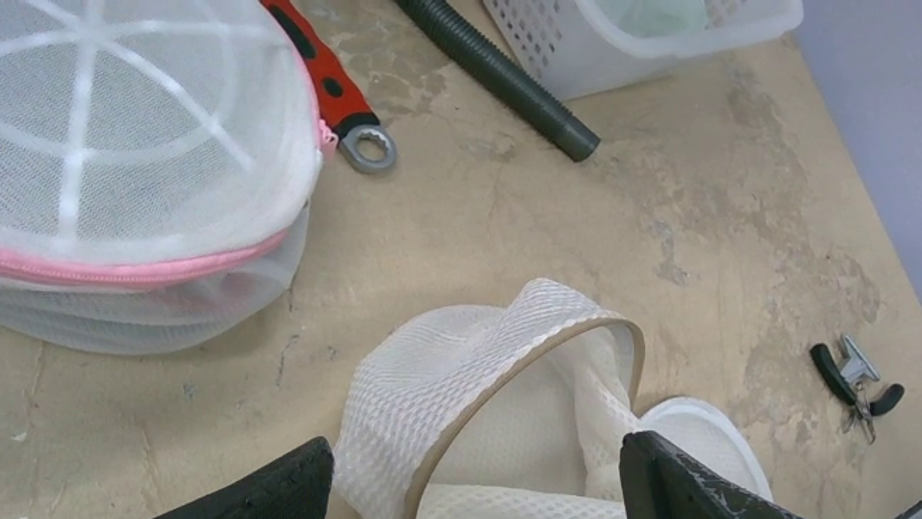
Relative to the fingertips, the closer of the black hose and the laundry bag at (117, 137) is the laundry bag.
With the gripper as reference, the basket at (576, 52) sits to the right.
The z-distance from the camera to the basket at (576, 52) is 39.6 centimetres.
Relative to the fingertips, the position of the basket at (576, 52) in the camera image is higher.
